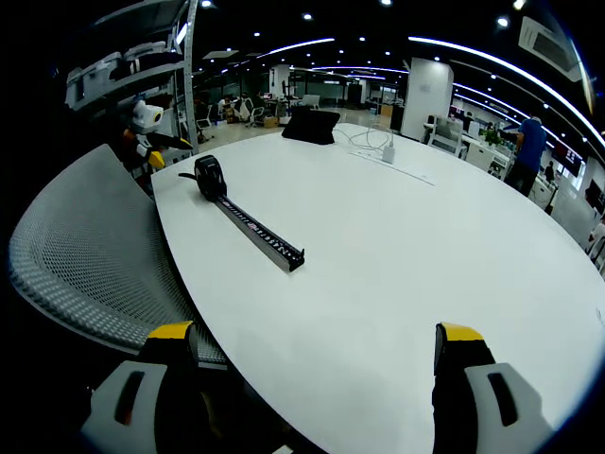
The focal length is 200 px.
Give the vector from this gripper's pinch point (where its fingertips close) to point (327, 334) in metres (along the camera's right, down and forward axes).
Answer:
(0.014, 0.041, 0.060)

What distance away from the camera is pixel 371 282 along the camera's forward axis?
9.33 inches

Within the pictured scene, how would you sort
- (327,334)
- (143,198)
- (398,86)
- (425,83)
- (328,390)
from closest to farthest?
1. (328,390)
2. (327,334)
3. (143,198)
4. (425,83)
5. (398,86)

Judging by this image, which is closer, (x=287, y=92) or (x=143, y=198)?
(x=143, y=198)

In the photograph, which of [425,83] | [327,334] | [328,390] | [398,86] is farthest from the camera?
[398,86]

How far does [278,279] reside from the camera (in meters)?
0.238

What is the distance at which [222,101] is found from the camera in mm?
4645

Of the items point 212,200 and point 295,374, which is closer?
point 295,374

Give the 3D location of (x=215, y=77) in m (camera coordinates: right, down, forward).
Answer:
(-2.882, -4.757, 4.253)

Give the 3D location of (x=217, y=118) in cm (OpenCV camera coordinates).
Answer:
(-270.5, -337.3, 480.8)

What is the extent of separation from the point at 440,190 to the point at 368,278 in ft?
1.295

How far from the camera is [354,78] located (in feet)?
16.474

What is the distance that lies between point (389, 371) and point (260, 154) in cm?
64.1

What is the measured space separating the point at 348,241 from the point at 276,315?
0.496ft

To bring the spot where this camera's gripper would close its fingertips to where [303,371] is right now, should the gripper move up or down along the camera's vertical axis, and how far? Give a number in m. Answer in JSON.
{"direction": "down", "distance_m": 0.066}

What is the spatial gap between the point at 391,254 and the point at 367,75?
7.102 metres

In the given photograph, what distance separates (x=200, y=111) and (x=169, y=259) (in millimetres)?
4911

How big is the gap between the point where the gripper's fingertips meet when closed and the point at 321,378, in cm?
7.6

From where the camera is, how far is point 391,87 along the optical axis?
463.8 centimetres

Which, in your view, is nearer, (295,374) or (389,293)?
(295,374)

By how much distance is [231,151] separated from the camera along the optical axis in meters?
0.646

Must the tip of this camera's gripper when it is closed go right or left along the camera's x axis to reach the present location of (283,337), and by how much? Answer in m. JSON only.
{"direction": "left", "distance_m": 0.030}

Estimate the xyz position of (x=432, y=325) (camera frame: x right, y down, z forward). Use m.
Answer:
(0.143, 0.108, 0.184)

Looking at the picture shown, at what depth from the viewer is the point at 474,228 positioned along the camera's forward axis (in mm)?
331

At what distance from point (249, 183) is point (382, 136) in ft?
2.619

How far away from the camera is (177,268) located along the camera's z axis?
244 millimetres

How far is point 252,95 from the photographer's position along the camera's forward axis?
4758 millimetres
